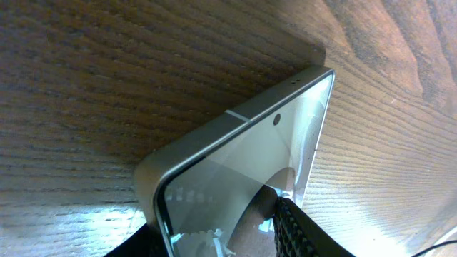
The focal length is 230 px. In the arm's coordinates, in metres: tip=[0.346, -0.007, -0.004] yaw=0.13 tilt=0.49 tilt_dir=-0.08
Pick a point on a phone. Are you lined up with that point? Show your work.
Phone: at (203, 178)
Going straight down, the gripper lands at: (227, 210)
Gap right in the picture ≈ -0.012 m
Gap up in the picture ≈ 0.030 m
Picture right, in the arm's axes = (cos(yaw), sin(yaw)) = (cos(0.13), sin(0.13)) = (0.992, 0.130)
Picture up, in the arm's axes = (-sin(yaw), cos(yaw)) = (-0.130, 0.992)
Move = gap right × picture right + gap up × picture up = -0.012 × (0.992, 0.130) + 0.030 × (-0.130, 0.992) = (-0.016, 0.028) m
Goal = tip + move = (0.346, -0.007) + (-0.016, 0.028) = (0.330, 0.021) m
Distance to move = √((-0.016)² + 0.028²) = 0.032 m
Lined up (within 0.02 m)? 0.032 ≥ 0.02, so no
